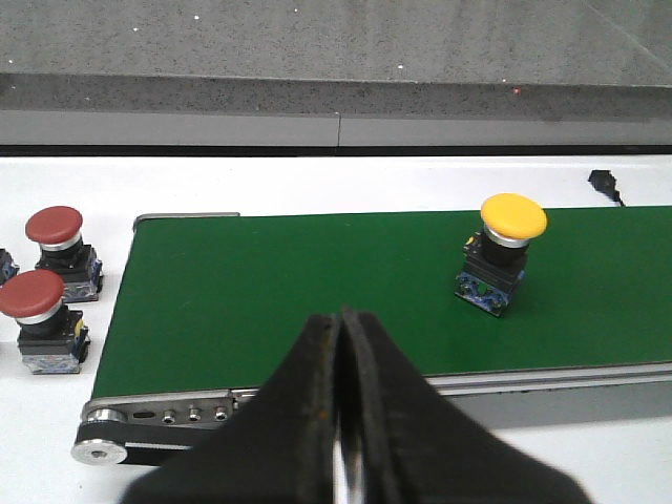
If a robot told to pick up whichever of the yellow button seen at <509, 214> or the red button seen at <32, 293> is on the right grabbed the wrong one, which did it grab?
the red button

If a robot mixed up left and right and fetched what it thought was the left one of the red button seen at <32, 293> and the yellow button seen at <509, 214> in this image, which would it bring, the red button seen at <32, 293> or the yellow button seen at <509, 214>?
the yellow button

